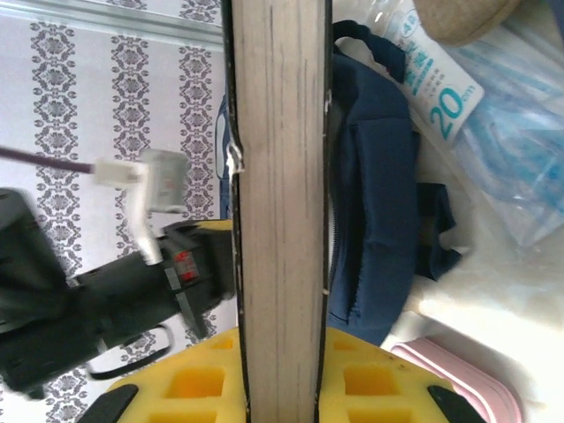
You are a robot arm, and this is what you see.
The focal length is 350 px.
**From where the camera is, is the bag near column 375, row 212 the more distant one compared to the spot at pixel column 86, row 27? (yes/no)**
no

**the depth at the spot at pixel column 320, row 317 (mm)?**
60 millimeters or so.

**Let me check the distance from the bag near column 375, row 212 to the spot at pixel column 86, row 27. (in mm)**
Around 717 millimeters.

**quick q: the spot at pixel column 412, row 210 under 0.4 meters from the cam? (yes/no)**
yes

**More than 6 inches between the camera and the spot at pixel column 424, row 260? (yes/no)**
yes

